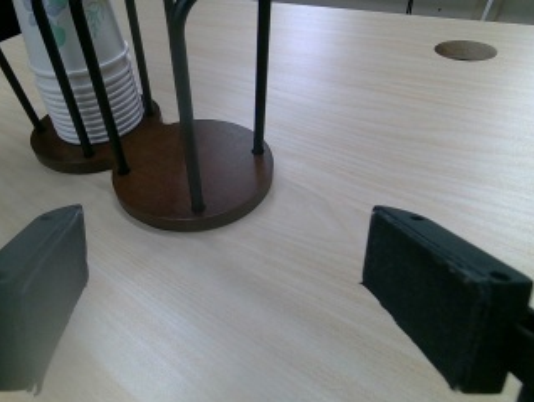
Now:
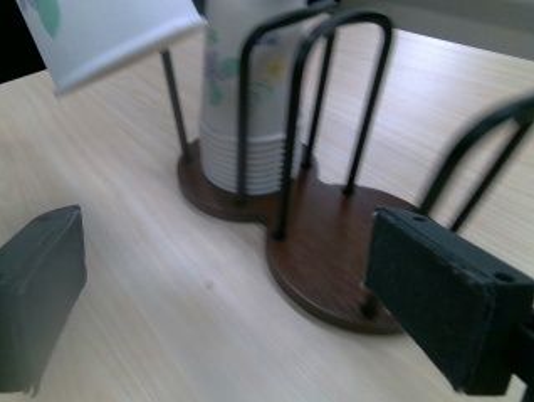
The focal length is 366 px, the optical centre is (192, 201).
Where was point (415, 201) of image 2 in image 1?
[245, 123]
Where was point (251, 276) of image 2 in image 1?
[103, 212]
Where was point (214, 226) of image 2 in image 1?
[69, 181]
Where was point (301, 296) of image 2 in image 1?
[141, 213]
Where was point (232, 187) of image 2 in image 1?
[79, 142]
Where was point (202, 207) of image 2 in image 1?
[56, 167]
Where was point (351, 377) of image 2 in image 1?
[188, 265]
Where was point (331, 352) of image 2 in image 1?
[172, 251]
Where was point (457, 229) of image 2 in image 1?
[259, 127]
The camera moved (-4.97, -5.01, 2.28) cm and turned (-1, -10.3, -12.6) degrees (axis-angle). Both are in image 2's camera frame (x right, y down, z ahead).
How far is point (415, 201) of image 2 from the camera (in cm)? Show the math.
In image 1: (245, 123)
Lens distortion: small
With the camera's turn undone = (245, 123) rotated by (1, 10.3, 12.6) degrees = (332, 134)
Shift in x = 332 − 415 = -83 px
Pixels from centre = 332 − 192 = 140 px
Depth = (focal length × move right − pixels from centre × move ahead) ÷ shift = (366 × (-4.97) − 140 × 2.28) ÷ (-83) = (-1819.02 − 319.2) ÷ (-83) = -2138.22 ÷ (-83) = 25.8 cm
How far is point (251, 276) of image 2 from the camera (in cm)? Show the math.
In image 1: (103, 212)
Lens distortion: small
With the camera's turn undone = (103, 212) rotated by (1, 10.3, 12.6) degrees = (170, 193)
Shift in y = 193 − 276 = -83 px
Pixels from centre = 193 − 201 = -8 px
Depth = (focal length × move down − pixels from centre × move ahead) ÷ shift = (366 × (-5.01) − (-8) × 2.28) ÷ (-83) = (-1833.66 − (-18.24)) ÷ (-83) = -1815.42 ÷ (-83) = 21.9 cm
